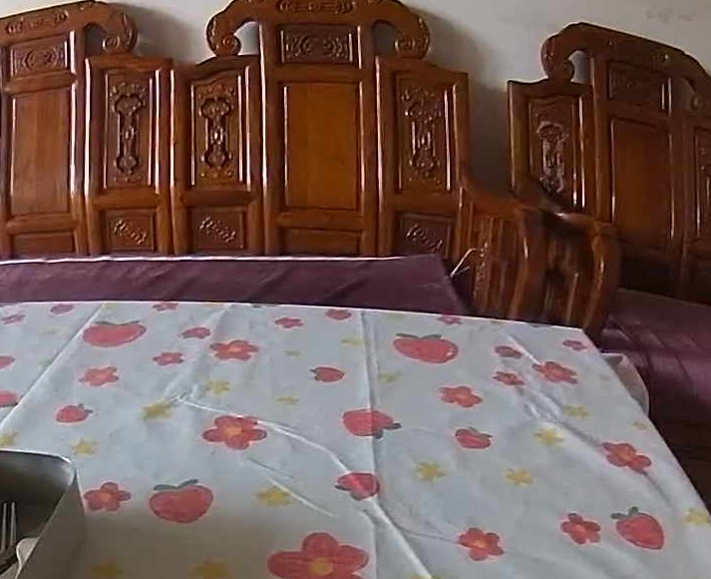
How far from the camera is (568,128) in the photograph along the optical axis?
1441mm

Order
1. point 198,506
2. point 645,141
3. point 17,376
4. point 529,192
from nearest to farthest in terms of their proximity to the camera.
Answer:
point 198,506, point 17,376, point 529,192, point 645,141

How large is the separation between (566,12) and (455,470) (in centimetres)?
135.8

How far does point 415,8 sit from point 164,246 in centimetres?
87.0

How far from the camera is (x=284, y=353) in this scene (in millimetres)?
695

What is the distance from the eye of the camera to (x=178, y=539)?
0.395 m

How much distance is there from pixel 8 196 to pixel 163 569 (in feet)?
4.518

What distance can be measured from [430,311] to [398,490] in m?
0.685

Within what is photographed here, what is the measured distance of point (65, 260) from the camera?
1.370m

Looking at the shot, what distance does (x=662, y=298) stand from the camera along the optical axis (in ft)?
4.565

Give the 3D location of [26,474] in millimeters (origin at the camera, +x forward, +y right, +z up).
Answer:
(388, -239, -131)

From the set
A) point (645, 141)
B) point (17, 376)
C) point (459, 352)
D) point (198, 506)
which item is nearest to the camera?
point (198, 506)

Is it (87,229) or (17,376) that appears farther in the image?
(87,229)

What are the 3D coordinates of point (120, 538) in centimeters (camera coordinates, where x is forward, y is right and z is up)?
(38.7, -16.5, -17.6)

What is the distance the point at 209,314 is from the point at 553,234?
0.652 meters

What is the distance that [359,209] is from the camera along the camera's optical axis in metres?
1.447

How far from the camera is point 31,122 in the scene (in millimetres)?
1405

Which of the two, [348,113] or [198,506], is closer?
[198,506]

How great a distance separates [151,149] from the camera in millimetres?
1421

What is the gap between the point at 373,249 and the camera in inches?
57.49

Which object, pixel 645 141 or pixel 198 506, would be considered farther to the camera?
pixel 645 141

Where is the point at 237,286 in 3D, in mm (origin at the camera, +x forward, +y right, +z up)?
(1210, -232, 8)

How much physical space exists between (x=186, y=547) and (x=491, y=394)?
37.2 cm
